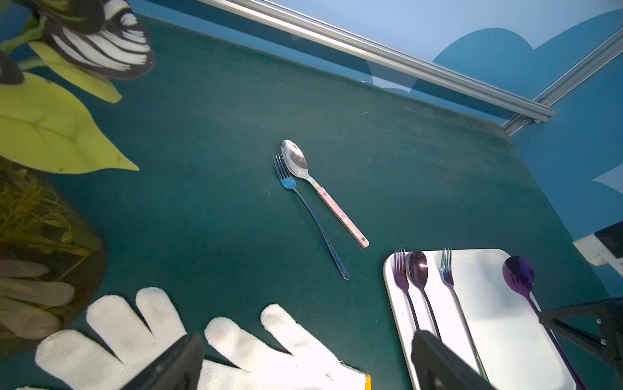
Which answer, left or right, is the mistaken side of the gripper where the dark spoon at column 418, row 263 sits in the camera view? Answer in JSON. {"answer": "left"}
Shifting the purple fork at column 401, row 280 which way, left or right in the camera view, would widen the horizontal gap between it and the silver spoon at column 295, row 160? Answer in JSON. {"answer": "right"}
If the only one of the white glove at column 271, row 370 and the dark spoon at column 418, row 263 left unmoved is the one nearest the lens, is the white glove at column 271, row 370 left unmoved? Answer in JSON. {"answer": "yes"}
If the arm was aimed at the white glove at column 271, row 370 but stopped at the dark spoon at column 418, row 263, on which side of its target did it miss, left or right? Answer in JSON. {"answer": "right"}
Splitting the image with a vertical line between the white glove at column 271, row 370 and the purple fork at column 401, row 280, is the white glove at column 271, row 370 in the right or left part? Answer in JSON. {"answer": "left"}
